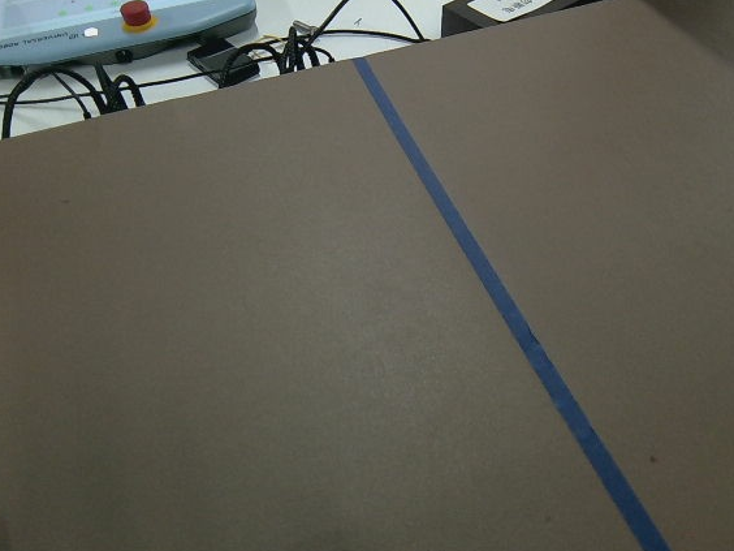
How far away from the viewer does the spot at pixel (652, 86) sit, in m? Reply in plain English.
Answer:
0.424 meters or so.
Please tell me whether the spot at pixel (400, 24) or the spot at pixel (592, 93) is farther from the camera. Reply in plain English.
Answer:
The spot at pixel (400, 24) is farther.
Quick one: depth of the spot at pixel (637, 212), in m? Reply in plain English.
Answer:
0.349 meters from the camera.
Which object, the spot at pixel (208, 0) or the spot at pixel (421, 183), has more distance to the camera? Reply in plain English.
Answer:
The spot at pixel (208, 0), by depth.
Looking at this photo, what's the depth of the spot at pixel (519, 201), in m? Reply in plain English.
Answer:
Looks like 0.359 meters.
